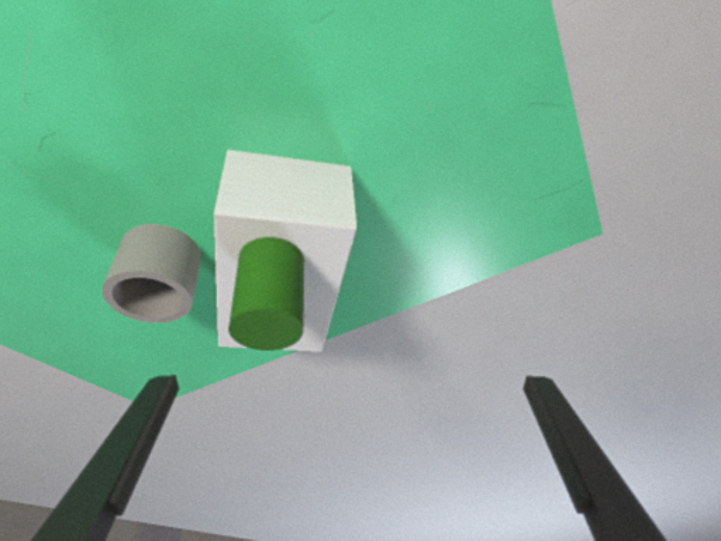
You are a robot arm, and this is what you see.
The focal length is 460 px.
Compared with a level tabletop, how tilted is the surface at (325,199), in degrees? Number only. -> 90
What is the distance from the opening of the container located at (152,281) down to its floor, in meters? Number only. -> 0.028
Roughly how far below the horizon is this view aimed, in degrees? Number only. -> 41
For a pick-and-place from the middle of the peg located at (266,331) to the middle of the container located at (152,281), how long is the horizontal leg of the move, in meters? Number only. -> 0.069
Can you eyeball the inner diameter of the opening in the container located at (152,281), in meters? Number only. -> 0.030
